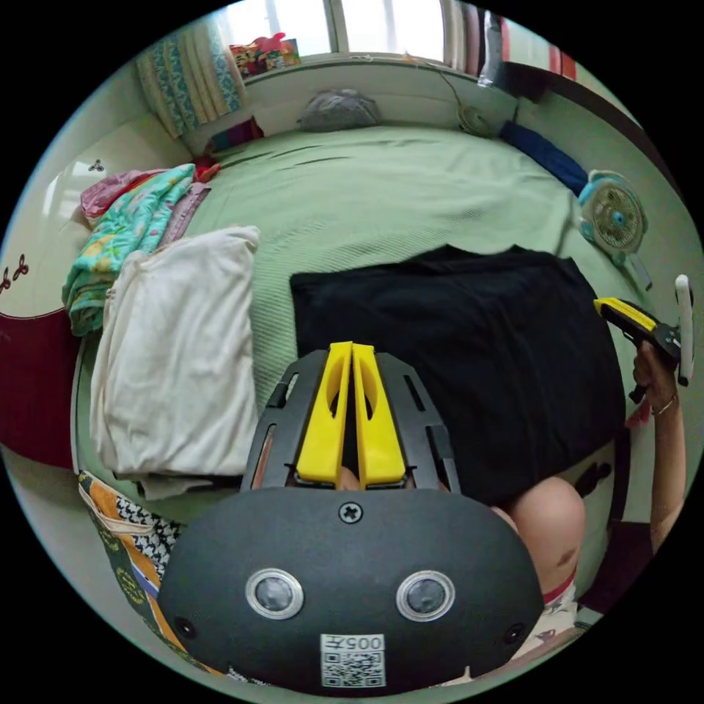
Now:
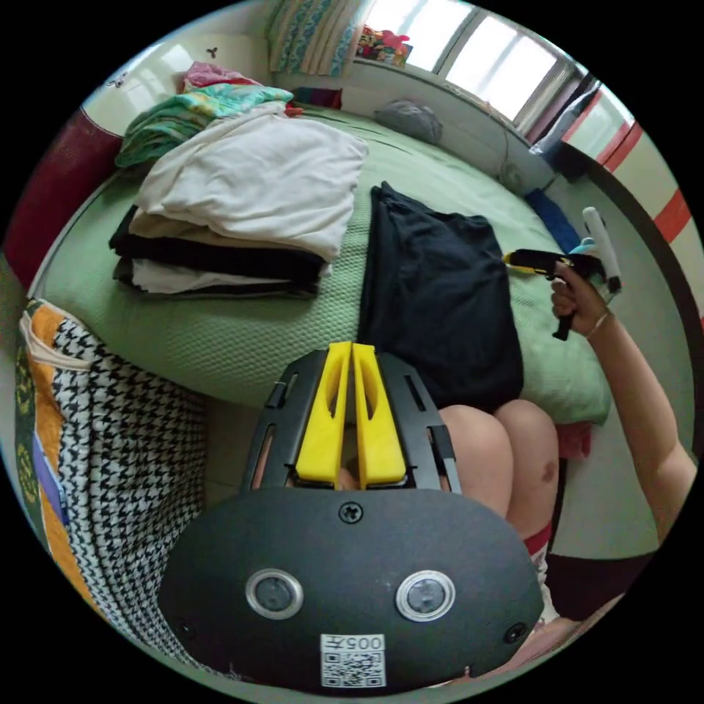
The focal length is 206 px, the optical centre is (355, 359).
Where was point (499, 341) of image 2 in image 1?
[501, 436]
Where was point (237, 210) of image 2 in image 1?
[165, 451]
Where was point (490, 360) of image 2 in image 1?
[486, 470]
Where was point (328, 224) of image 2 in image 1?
[233, 442]
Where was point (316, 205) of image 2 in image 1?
[214, 418]
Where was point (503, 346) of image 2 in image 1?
[508, 439]
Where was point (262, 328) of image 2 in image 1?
hidden
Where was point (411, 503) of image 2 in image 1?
on the gripper
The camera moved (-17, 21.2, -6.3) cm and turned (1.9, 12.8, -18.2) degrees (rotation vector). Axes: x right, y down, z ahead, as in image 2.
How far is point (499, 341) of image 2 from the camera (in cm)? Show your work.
In image 1: (501, 436)
Lens distortion: too large to triangulate
Depth by eye ≈ 34.5 cm
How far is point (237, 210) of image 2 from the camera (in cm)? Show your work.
In image 1: (165, 451)
Lens distortion: too large to triangulate
Depth by eye ≈ 18.1 cm
